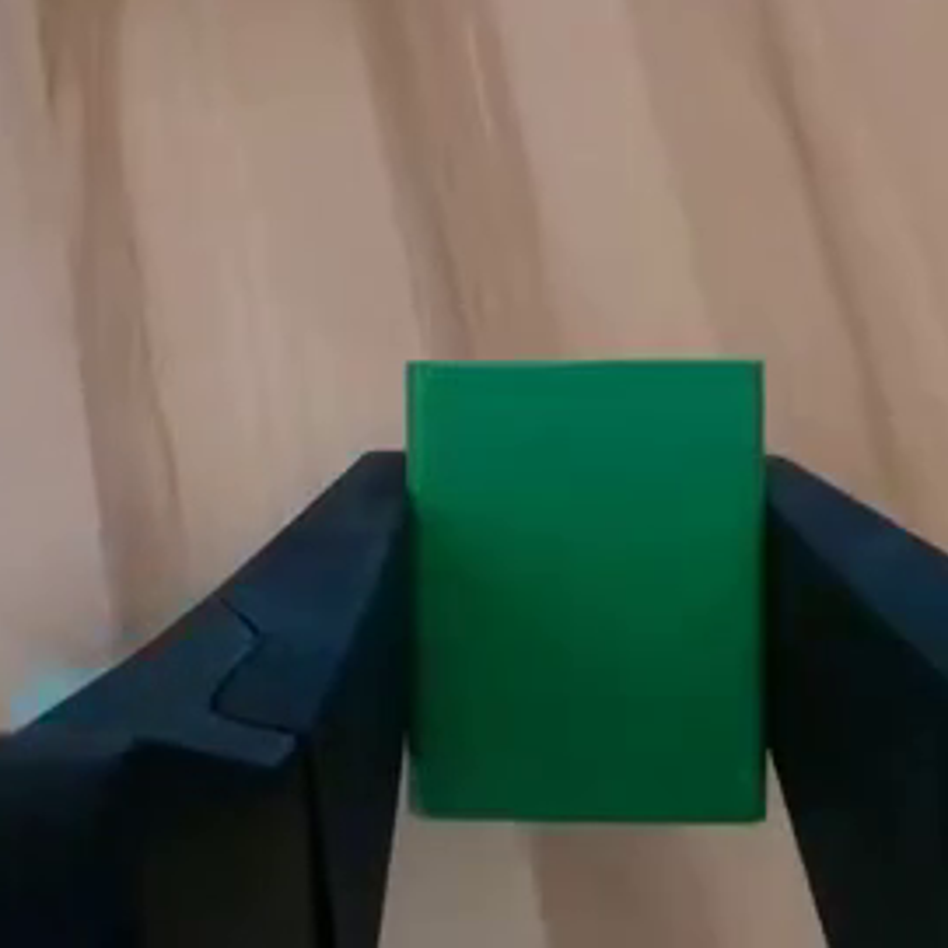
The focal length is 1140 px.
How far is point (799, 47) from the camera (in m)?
0.199
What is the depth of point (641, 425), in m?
0.092
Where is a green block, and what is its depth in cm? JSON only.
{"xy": [582, 589], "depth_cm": 9.1}
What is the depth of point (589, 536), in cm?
9.1
